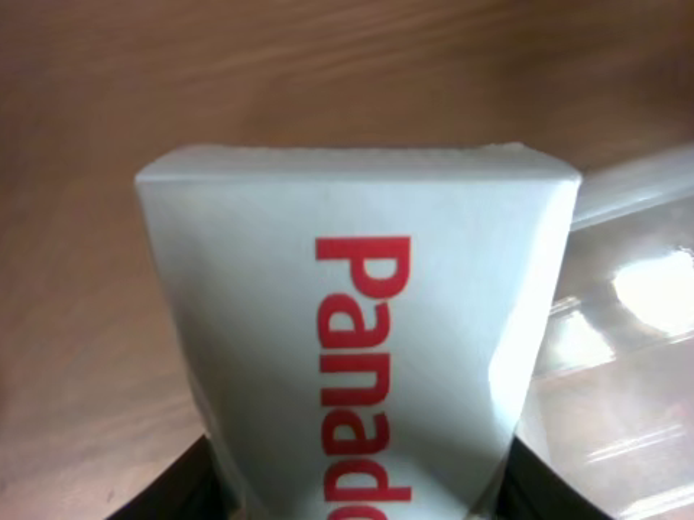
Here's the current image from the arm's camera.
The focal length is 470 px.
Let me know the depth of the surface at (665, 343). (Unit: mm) ~286 millimeters
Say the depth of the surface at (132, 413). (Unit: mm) ~261 millimeters
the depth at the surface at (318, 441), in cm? ~6.4 centimeters
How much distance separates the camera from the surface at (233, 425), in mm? ~65 millimeters
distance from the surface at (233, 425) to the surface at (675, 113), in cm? ~30.0 centimeters
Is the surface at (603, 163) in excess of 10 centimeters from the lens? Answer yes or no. Yes
